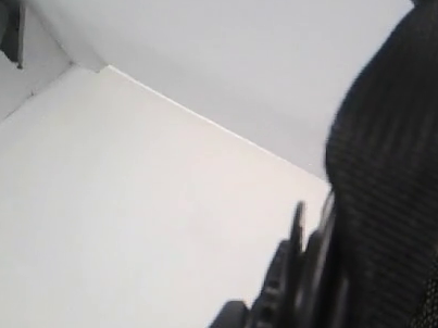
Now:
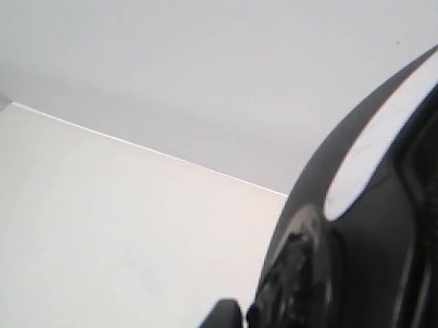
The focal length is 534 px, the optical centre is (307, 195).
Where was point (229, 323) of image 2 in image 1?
on the gripper
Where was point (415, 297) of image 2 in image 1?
moved
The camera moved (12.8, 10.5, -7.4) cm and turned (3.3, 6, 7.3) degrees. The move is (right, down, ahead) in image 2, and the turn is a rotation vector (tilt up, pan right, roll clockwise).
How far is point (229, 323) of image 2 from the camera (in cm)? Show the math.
Match in image 1: it moves with the camera, so can't triangulate
Depth by eye ≈ 10.3 cm
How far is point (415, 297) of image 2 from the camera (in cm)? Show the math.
Match in image 1: it moved, so can't triangulate
Depth by eye ≈ 7.8 cm
